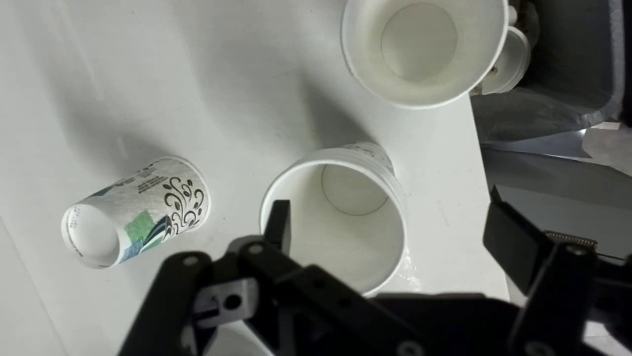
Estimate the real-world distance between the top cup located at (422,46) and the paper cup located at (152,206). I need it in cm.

27

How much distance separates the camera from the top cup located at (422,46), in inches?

12

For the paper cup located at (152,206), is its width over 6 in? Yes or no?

No

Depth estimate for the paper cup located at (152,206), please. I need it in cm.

32

